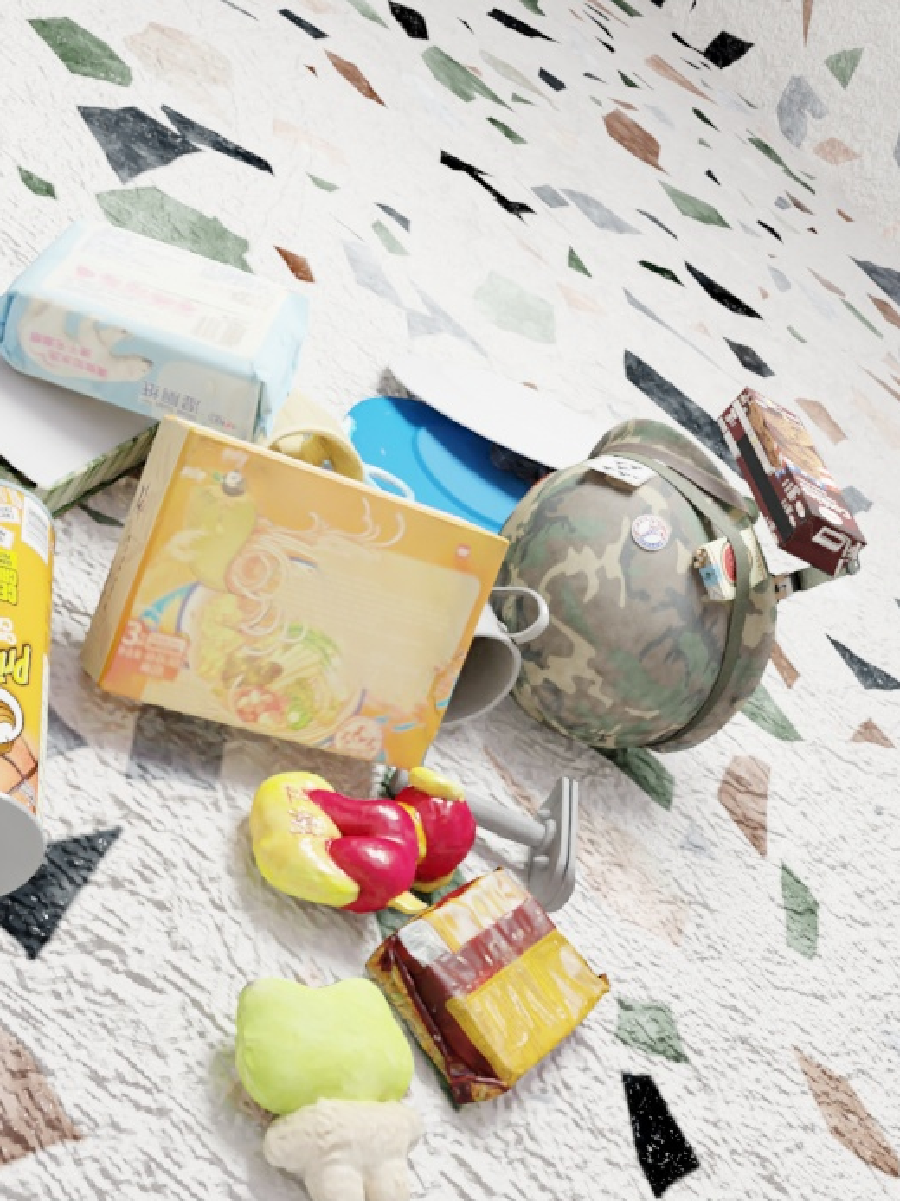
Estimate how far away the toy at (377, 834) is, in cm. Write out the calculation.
Endpoints: (250, 842), (477, 833)
Actual span ≈ 12.0 cm
Span in pixels = √((477 - 250)² + (842 - 833)²) = 227 px
Focal length ≈ 1590 px
Depth = focal length × actual span / span in pixels = 1590 × 12.0 / 227 = 84.1 cm
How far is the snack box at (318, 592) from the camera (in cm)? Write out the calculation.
Endpoints: (117, 545), (462, 665)
Actual span ≈ 20.1 cm
Span in pixels = √((462 - 117)² + (665 - 545)²) = 365 px
Depth = focal length × actual span / span in pixels = 1590 × 20.1 / 365 = 87.6 cm
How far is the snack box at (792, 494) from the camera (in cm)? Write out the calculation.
Endpoints: (743, 389), (841, 577)
Actual span ≈ 13.9 cm
Span in pixels = √((841 - 743)² + (577 - 389)²) = 212 px
Depth = focal length × actual span / span in pixels = 1590 × 13.9 / 212 = 104.2 cm
